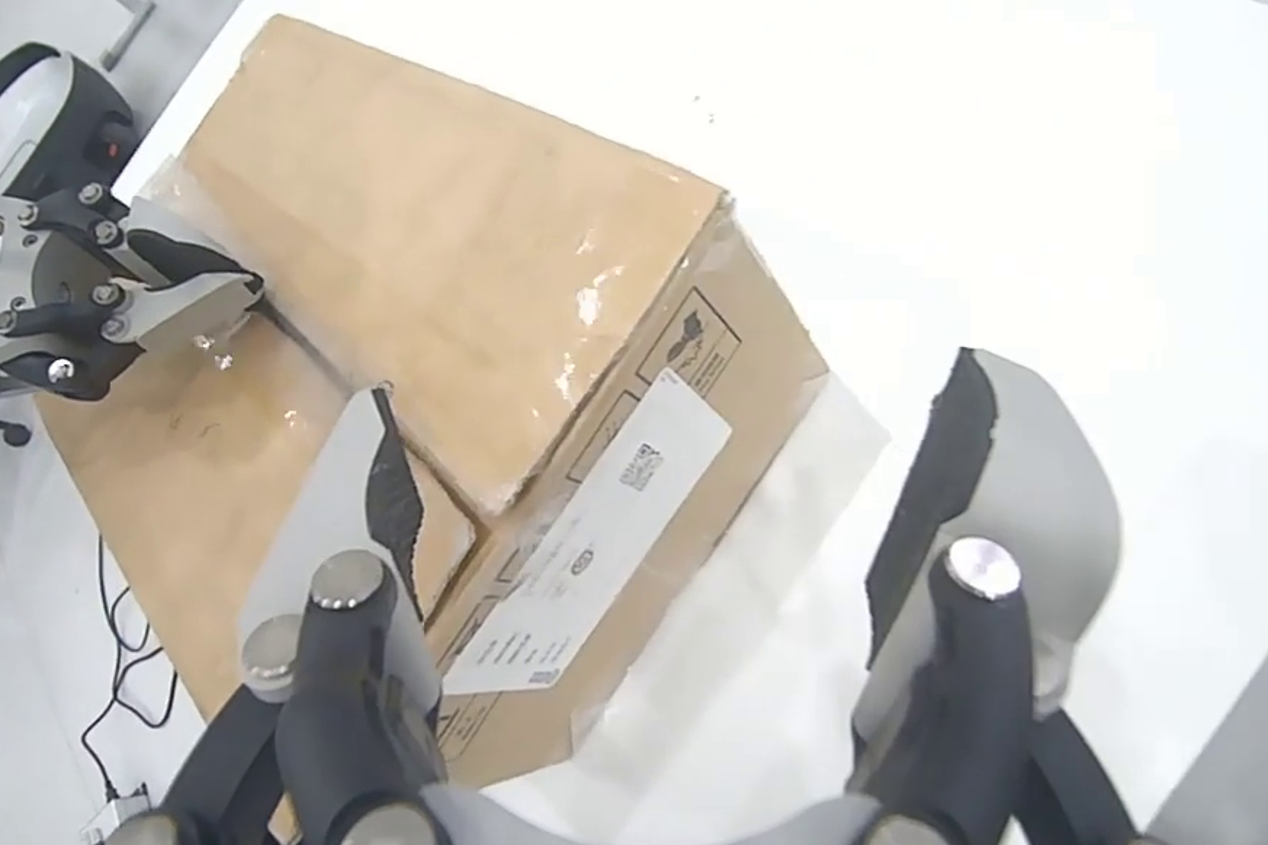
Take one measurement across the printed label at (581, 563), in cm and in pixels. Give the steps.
Actual span ≈ 12.7 cm
Edges: (490, 692), (700, 397)
Apparent span = sqrt((700 - 490)^2 + (692 - 397)^2) = 362 px
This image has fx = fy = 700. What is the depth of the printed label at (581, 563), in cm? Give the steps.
Depth = focal length * actual span / apparent span = 700 * 12.7 / 362 = 24.6 cm
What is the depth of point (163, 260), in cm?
26.5
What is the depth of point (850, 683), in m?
0.300
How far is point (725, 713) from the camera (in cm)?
31.9
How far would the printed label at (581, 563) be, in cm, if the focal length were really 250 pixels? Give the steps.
Depth = focal length * actual span / apparent span = 250 * 12.7 / 362 = 8.8 cm
